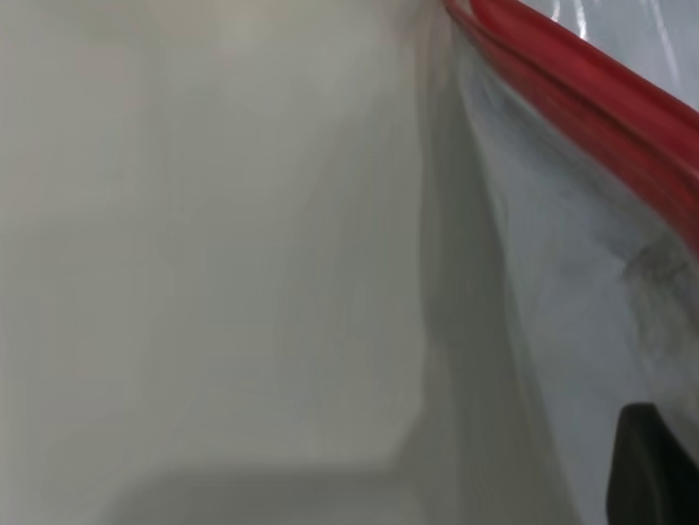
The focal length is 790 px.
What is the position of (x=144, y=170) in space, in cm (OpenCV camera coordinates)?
(-6.0, -2.7, 23.8)

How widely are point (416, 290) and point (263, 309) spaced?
0.046 m

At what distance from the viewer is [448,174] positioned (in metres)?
0.248

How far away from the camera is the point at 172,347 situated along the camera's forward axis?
0.221 metres

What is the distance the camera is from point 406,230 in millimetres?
241

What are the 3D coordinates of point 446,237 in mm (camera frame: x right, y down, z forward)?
(30, -8, 242)

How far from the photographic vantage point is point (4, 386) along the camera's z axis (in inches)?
8.37

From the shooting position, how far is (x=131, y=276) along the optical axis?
22.7cm

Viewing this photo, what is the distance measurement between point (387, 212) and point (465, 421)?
0.220 feet

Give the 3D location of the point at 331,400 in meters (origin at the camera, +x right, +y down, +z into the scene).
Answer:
(-0.005, 0.039, 0.220)

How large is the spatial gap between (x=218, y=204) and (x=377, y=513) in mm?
100

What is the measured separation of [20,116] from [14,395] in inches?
3.25

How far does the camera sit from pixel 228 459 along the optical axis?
0.698ft

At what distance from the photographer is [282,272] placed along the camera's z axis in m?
0.233

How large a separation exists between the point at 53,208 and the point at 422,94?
11.7cm

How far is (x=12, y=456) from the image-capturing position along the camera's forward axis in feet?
0.673

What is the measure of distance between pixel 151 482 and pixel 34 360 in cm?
4.5

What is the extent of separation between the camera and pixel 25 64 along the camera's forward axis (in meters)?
0.245
